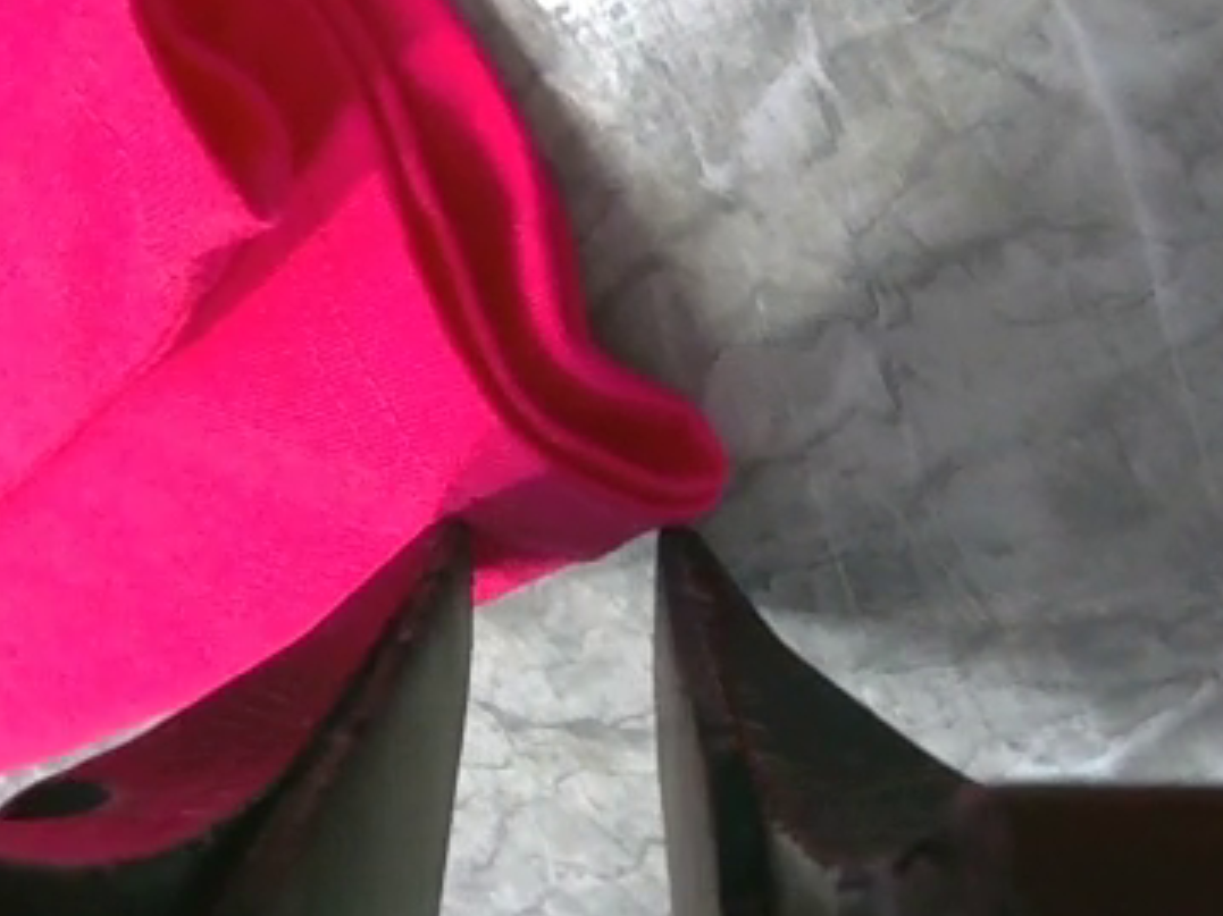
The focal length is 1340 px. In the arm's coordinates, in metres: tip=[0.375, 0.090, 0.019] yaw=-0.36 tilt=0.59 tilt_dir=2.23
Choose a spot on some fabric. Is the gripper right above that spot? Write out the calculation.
Fabric: at (28, 250)
Where the gripper would land: (561, 558)
Offset right in the image ≈ -0.065 m
Offset up in the image ≈ 0.027 m
Image right, in the arm's axes = (cos(yaw), sin(yaw)) = (cos(-0.36), sin(-0.36)) = (0.936, -0.352)
Image up, in the arm's axes = (-sin(yaw), cos(yaw)) = (0.352, 0.936)
Move = offset right × image right + offset up × image up = -0.065 × (0.936, -0.352) + 0.027 × (0.352, 0.936) = (-0.051, 0.048) m
Target = tip + move = (0.375, 0.090) + (-0.051, 0.048) = (0.324, 0.138) m
Distance to move = √((-0.051)² + 0.048²) = 0.070 m
Lined up (within 0.02 m)? 0.070 ≥ 0.02, so no
